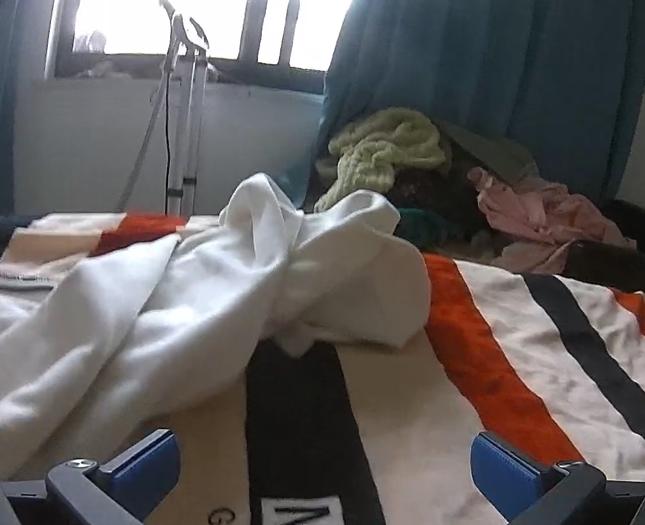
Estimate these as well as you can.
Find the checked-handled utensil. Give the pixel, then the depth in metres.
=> Not in this picture
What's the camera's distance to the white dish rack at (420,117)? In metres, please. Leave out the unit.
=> Not in this picture
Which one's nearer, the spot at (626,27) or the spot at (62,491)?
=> spot at (62,491)
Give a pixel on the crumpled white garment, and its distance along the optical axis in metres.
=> (164,322), 0.336 metres
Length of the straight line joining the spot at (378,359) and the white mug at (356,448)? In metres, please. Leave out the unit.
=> Can't see any white mug
